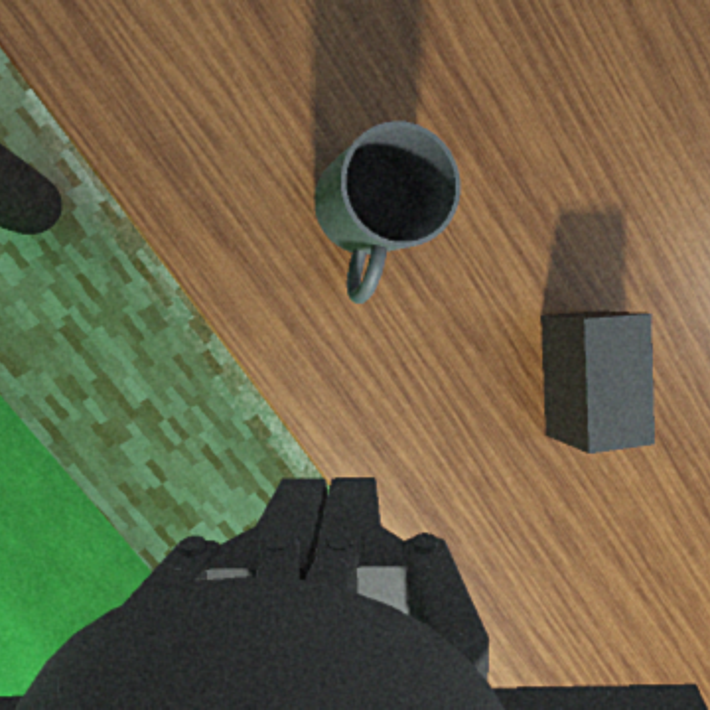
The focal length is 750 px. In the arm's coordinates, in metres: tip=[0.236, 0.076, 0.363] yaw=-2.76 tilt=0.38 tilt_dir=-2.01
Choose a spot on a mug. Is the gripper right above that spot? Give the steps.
Mug: at (385, 198)
Where the gripper would land: (238, 356)
Error right in the picture ≈ 0.106 m
Error up in the picture ≈ 0.113 m
Picture right, in the arm's axes = (cos(yaw), sin(yaw)) = (cos(-2.76), sin(-2.76)) = (-0.928, -0.372)
Picture up, in the arm's axes = (-sin(yaw), cos(yaw)) = (0.372, -0.928)
Move = error right · picture right + error up · picture up = 0.106 · (-0.928, -0.372) + 0.113 · (0.372, -0.928) = (-0.056, -0.144) m
New position = tip + move = (0.236, 0.076) + (-0.056, -0.144) = (0.180, -0.068) m
Length of the move = √((-0.056)² + (-0.144)²) = 0.155 m
Lined up (within 0.02 m)? 0.155 ≥ 0.02, so no
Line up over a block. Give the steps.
Block: at (598, 379)
Where the gripper would land: (238, 356)
Error right in the picture ≈ 0.244 m
Error up in the picture ≈ -0.018 m
Picture right, in the arm's axes = (cos(yaw), sin(yaw)) = (cos(-2.76), sin(-2.76)) = (-0.928, -0.372)
Picture up, in the arm's axes = (-sin(yaw), cos(yaw)) = (0.372, -0.928)
Move = error right · picture right + error up · picture up = 0.244 · (-0.928, -0.372) + (-0.018) · (0.372, -0.928) = (-0.233, -0.074) m
New position = tip + move = (0.236, 0.076) + (-0.233, -0.074) = (0.003, 0.002) m
Length of the move = √((-0.233)² + (-0.074)²) = 0.244 m
Lined up before the move (within 0.02 m)? 0.244 ≥ 0.02, so no
